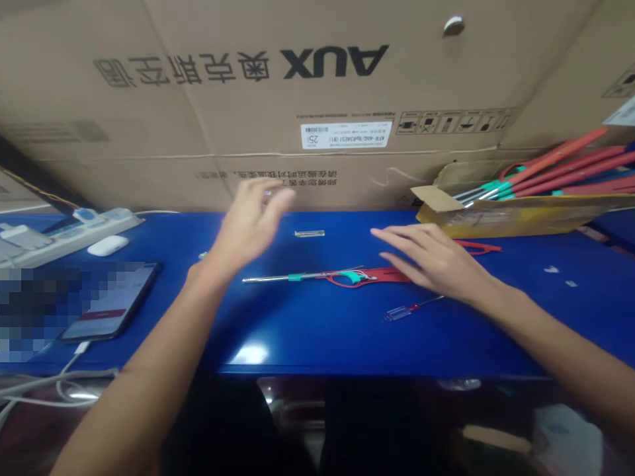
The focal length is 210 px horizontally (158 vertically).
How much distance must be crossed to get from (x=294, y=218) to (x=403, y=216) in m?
0.25

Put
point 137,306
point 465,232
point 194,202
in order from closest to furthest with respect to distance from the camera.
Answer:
point 137,306, point 465,232, point 194,202

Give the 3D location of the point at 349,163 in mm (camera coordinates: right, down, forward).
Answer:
(59, -186, 400)

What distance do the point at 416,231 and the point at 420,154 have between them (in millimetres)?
240

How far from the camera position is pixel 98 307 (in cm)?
30.2

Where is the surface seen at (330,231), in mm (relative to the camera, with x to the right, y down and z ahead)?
(26, -18, 438)

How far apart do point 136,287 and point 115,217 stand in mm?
258

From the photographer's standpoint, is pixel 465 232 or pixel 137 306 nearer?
pixel 137 306

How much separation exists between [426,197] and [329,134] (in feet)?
0.72

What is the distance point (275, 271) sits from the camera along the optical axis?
14.39 inches

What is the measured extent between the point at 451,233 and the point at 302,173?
32.3cm

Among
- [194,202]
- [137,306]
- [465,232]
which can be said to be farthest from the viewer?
[194,202]

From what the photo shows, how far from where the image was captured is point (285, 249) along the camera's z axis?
0.40 meters

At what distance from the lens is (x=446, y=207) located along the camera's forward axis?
36.3cm

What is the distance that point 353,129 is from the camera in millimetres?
347

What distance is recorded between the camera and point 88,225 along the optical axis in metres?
0.42

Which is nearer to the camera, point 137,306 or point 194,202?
point 137,306

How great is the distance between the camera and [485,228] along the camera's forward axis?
39.7 cm

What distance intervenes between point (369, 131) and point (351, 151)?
4.7 centimetres

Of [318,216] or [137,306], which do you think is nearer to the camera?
[137,306]

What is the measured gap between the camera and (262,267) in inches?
14.53

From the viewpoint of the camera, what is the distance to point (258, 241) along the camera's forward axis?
0.753 ft

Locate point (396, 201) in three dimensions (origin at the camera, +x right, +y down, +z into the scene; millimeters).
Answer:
(178, -111, 488)
